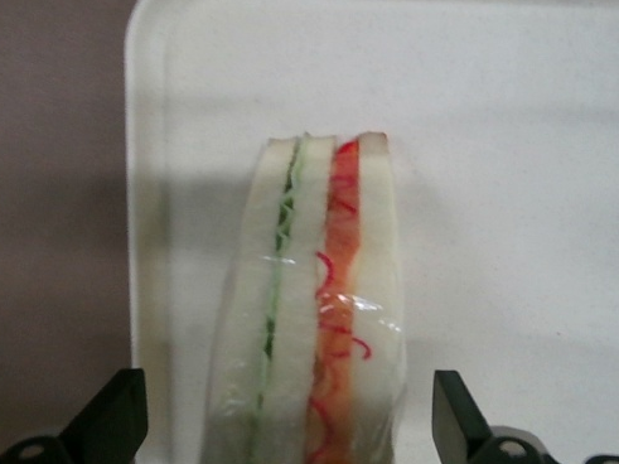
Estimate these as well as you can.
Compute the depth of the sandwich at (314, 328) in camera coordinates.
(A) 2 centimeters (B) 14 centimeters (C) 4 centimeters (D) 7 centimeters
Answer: (B)
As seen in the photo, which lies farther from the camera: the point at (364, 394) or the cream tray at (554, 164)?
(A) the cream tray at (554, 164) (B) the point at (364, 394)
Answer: (A)
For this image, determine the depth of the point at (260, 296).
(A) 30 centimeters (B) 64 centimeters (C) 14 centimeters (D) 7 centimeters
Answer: (C)
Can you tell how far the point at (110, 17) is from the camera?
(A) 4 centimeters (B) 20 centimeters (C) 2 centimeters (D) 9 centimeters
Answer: (B)
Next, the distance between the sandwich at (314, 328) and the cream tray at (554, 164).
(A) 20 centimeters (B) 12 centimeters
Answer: (B)
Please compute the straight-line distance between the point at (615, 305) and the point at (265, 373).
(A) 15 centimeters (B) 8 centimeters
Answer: (A)
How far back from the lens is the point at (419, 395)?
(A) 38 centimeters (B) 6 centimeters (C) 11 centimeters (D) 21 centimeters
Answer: (D)
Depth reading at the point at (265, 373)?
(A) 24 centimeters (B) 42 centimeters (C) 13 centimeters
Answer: (C)
